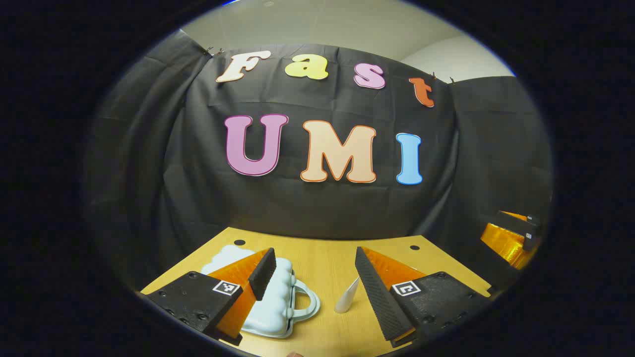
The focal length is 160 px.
**Question:** What distance is there between the wooden table at (322,263) and the spot at (222,225)? Answer in a sentence.
**Answer:** The spot at (222,225) lies at a distance from the wooden table at (322,263) of about 56.0 centimeters.

**Question:** The spot at (396,226) vs the wooden table at (322,263), which is nearer the lens? Answer in a sentence.
**Answer:** Weighing the spot at (396,226) against the wooden table at (322,263) for camera distance, the nearer is the wooden table at (322,263).

**Question:** Now find how far the spot at (365,131) is from the spot at (354,194). Answer in a sentence.
**Answer:** The straight-line distance between the spot at (354,194) and the spot at (365,131) is 32.3 centimeters.

**Question:** If I'm looking through this camera, how far away is the spot at (365,131)? Answer in a sentence.
**Answer:** The picture puts the spot at (365,131) at a depth of 65.4 centimeters.

**Question:** What depth does the camera see the spot at (354,194) at? Answer in a sentence.
**Answer:** The spot at (354,194) is at a depth of 67.3 centimeters.

